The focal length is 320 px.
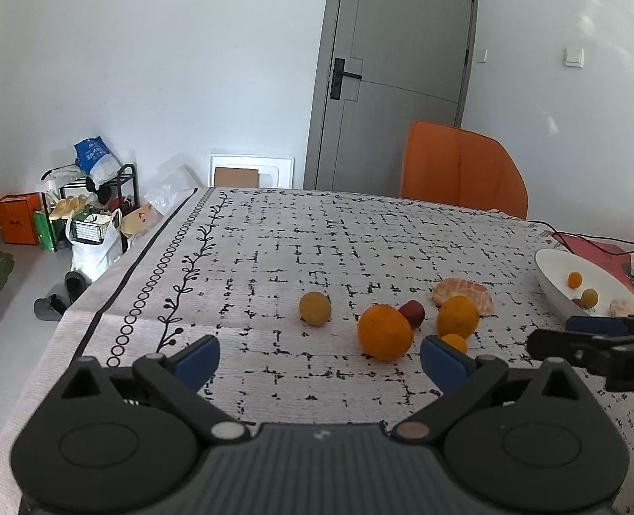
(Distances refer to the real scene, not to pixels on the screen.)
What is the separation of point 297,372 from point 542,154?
1.36 m

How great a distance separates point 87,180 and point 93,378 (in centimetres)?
189.1

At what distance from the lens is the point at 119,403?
0.06 metres

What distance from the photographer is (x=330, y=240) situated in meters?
0.38

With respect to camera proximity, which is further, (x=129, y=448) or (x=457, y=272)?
(x=457, y=272)

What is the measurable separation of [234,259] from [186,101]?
5.106 ft

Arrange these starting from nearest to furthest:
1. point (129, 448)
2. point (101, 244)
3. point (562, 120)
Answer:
point (129, 448) < point (562, 120) < point (101, 244)

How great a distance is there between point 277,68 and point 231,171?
2.044 feet

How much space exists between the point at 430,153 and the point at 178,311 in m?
0.75

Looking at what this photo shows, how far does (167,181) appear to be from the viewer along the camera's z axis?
4.809ft

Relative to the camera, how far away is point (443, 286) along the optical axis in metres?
0.30

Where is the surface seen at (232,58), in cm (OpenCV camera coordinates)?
(-44.6, -104.9, 138.6)

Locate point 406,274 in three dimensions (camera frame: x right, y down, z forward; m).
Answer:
(0.096, 0.018, 0.329)

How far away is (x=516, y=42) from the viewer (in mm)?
1043

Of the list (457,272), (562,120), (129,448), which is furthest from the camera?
(562,120)

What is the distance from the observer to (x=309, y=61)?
1440 mm

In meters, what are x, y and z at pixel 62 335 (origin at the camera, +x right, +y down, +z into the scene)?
(-0.207, 0.062, 0.188)

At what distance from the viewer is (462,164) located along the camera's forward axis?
2.791ft

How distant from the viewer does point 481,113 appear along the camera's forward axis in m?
1.44

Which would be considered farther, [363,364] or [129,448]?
[363,364]

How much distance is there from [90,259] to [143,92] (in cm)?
95.3

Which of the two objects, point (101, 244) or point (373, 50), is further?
point (373, 50)

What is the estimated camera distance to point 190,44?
4.282ft
